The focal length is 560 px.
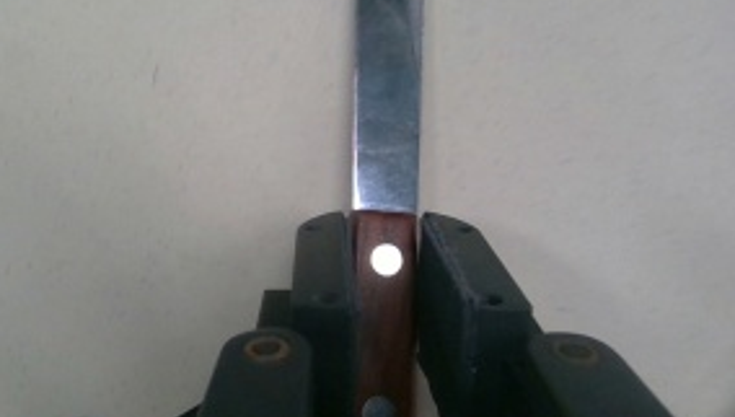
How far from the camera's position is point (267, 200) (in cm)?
11.8

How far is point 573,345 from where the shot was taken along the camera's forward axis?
7.2cm

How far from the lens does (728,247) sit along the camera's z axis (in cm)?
11.7

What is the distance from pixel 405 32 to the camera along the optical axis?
124 millimetres

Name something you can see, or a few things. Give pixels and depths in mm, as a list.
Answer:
- knife (386, 151): 106 mm

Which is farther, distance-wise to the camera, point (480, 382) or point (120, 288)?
point (120, 288)

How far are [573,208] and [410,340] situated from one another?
50 millimetres

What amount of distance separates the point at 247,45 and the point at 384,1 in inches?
1.25

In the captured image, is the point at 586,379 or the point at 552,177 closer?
the point at 586,379

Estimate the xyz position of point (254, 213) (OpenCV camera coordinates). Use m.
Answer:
(-0.024, 0.001, 0.117)

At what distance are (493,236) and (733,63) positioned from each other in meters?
0.064

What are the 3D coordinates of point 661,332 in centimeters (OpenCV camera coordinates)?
(5.7, 2.4, 11.3)

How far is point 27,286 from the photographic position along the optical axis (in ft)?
0.374

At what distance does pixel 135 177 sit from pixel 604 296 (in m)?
0.100

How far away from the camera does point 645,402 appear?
62 millimetres

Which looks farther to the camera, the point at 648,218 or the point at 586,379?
the point at 648,218

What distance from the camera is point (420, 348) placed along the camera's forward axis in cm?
9.0

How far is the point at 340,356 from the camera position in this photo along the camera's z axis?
0.240 feet
